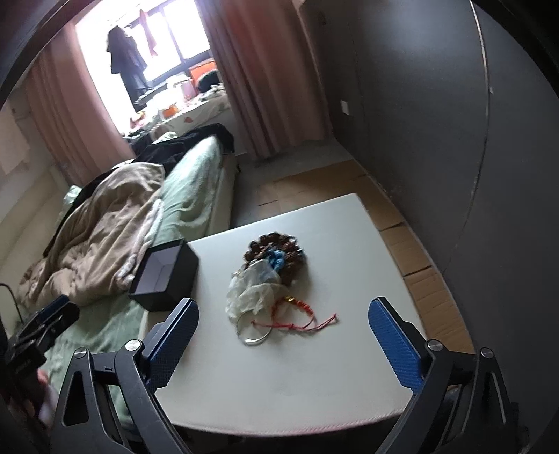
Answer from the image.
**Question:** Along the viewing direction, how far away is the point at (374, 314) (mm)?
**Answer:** 97 mm or so.

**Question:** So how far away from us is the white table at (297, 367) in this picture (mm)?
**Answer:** About 220 mm from the camera.

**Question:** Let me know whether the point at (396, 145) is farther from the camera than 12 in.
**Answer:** Yep.

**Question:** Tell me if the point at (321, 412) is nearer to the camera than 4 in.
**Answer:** Nope.

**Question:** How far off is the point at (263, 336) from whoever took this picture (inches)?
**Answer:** The depth is 10.3 in.

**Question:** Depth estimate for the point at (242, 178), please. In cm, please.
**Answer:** 159.5 cm.

